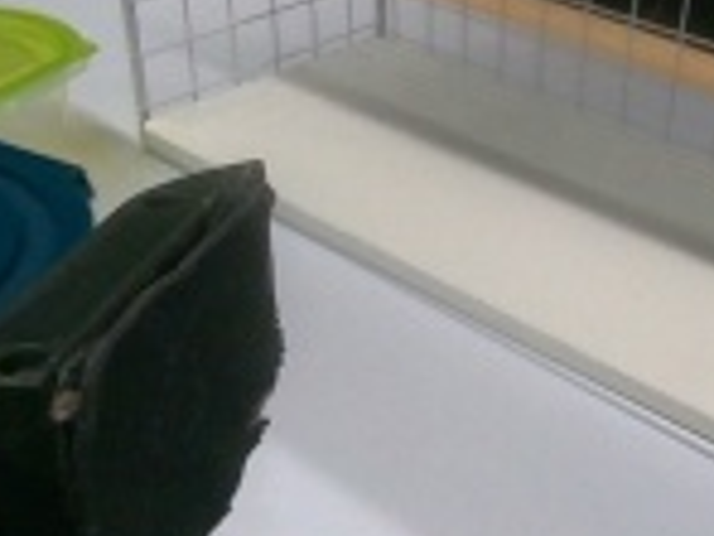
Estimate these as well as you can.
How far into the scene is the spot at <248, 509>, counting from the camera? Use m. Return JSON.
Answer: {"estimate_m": 0.322}
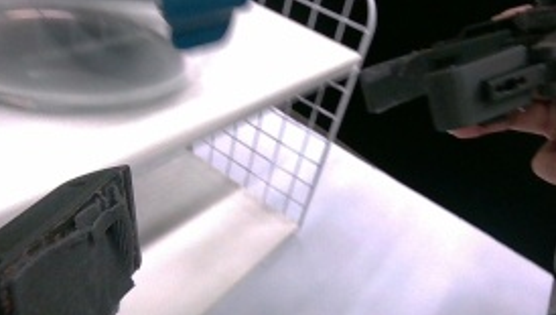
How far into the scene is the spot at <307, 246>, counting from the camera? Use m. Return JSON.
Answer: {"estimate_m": 0.439}
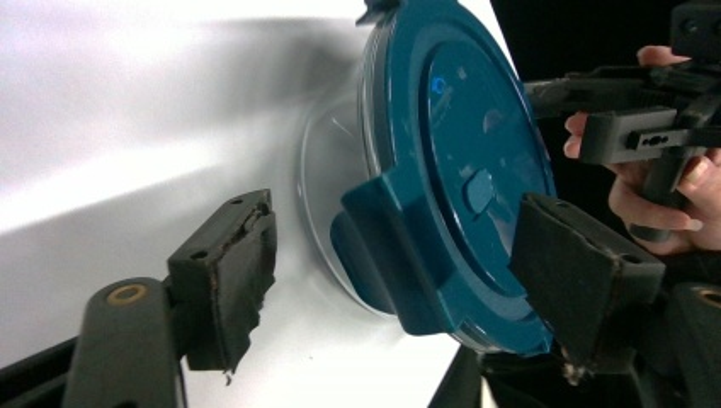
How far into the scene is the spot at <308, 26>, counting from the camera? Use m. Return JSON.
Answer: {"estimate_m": 0.188}
